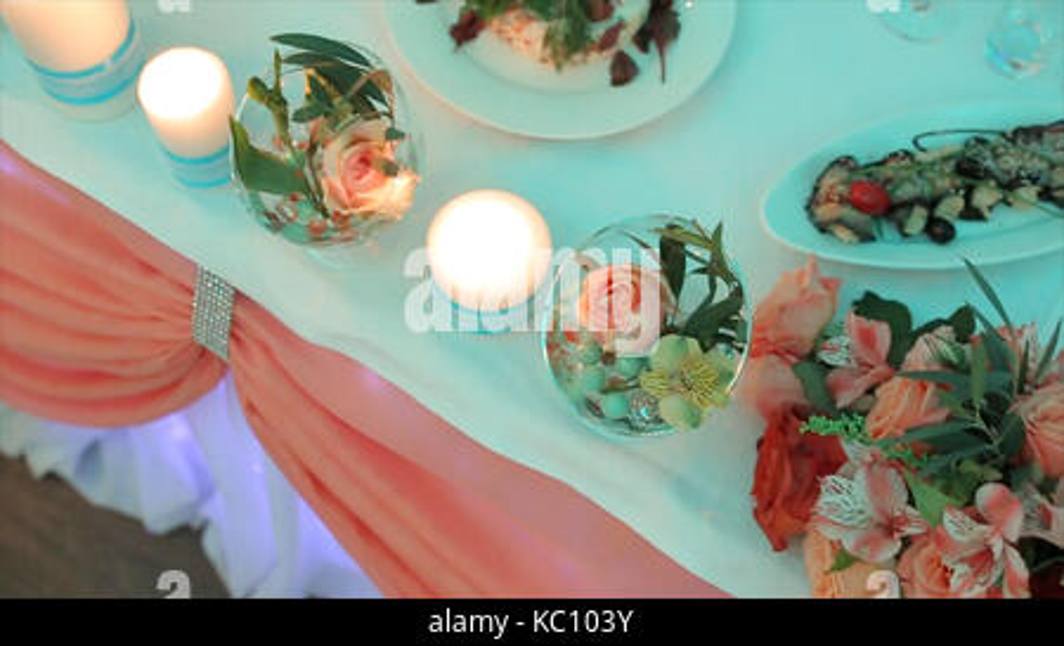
<question>Tell me the distance between the coral rose at (790,476) and the sparkling crystal buckle at (211,313).
Options: 0.85 metres | 0.08 metres | 0.18 metres | 0.39 metres</question>
<answer>0.39 metres</answer>
<question>How far does the camera sit from the white pillar candle at (488,249)?
Options: 0.56 metres | 0.90 metres | 1.44 metres | 2.31 metres</question>
<answer>0.90 metres</answer>
<question>What distance separates the round glass vase at (646,327) from the camera?
Options: 0.19 metres | 0.85 metres | 0.41 metres | 1.78 metres</question>
<answer>0.85 metres</answer>
<question>The sparkling crystal buckle at (211,313) and the coral rose at (790,476): which of them is farther from the lens?
Options: the coral rose | the sparkling crystal buckle</question>
<answer>the sparkling crystal buckle</answer>
<question>What's the depth to the spot at (857,162)?
Options: 2.09 metres | 0.98 metres</question>
<answer>0.98 metres</answer>
<question>Estimate depth: the spot at (81,24).
Options: 1.42 metres | 0.94 metres</question>
<answer>0.94 metres</answer>
<question>The spot at (679,382) — depth?
Options: 1.46 metres | 0.29 metres | 0.49 metres | 0.85 metres</question>
<answer>0.85 metres</answer>
